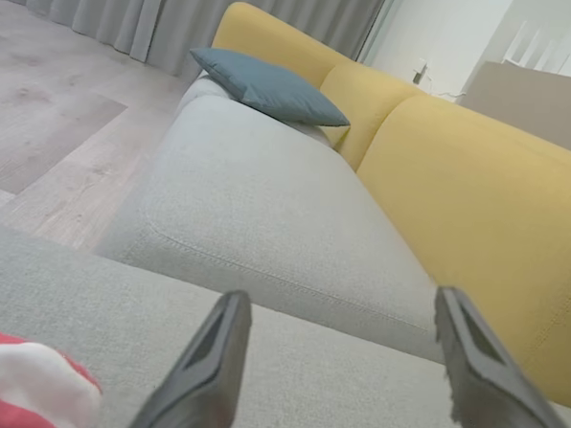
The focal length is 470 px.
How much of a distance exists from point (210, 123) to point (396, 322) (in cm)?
68.9

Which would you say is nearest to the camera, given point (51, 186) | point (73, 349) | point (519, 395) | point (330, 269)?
point (519, 395)

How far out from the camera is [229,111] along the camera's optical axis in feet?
4.430

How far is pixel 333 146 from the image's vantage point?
1.981 metres

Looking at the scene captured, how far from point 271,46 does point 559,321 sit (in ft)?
8.081

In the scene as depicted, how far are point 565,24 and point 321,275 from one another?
5.692 feet

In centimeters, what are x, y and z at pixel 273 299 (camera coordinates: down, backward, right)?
(11.2, -61.3, -1.5)

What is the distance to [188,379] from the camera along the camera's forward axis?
0.079 metres

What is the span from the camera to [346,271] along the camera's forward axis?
688 millimetres

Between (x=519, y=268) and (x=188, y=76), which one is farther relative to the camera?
(x=188, y=76)

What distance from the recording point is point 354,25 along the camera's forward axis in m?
3.664

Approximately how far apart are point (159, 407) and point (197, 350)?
0.053ft

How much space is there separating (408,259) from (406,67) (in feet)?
6.430

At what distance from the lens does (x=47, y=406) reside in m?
0.180

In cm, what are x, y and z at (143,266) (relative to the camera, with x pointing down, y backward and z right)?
(6.6, -59.1, -17.2)

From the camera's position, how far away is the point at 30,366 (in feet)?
0.572

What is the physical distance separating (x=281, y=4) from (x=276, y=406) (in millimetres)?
3663

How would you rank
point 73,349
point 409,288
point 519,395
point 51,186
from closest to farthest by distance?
1. point 519,395
2. point 73,349
3. point 409,288
4. point 51,186

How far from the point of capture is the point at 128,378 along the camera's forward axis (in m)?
0.295

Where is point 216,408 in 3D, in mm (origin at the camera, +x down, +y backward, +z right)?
(33, -77, -12)

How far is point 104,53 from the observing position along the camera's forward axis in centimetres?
328.5

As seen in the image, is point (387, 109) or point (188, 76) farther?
point (188, 76)

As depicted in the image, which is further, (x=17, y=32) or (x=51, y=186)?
(x=17, y=32)
